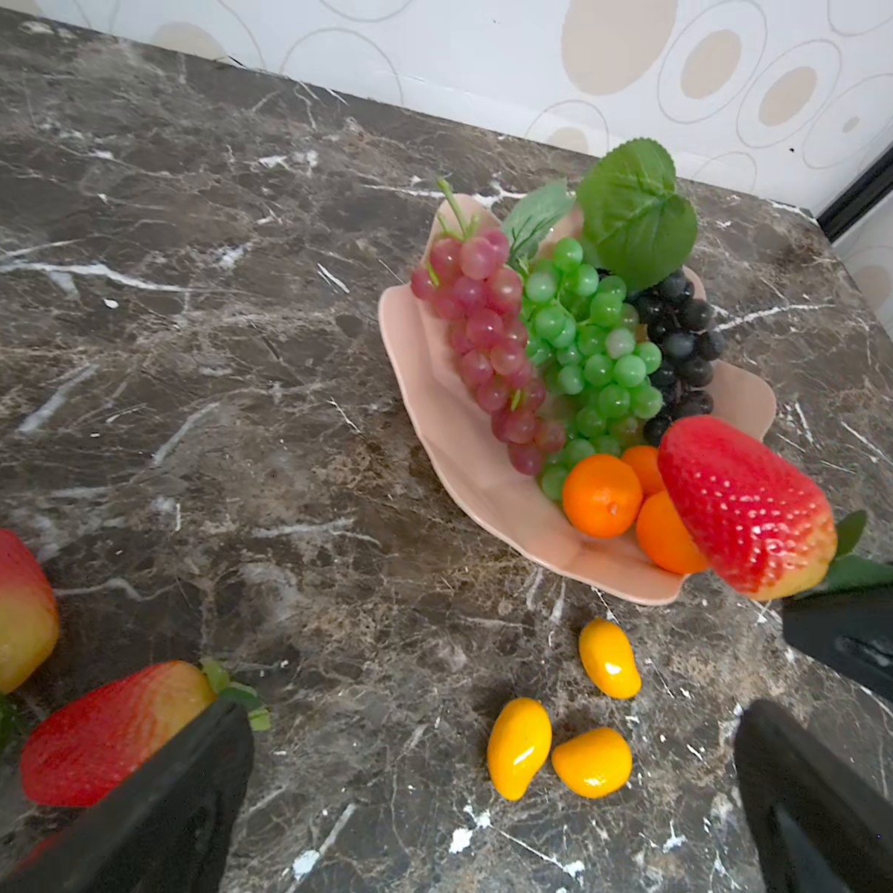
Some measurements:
<question>Do you know how wide the red strawberry located at [753, 510] is?</question>
<answer>Approximately 1.4 in.</answer>
<question>Width across the orange fruit located at [604, 488], please.</question>
<answer>Approximately 1.6 in.</answer>
<question>I'm curious how wide the larger yellow fruit located at [520, 742] is.</question>
<answer>Approximately 1.0 in.</answer>
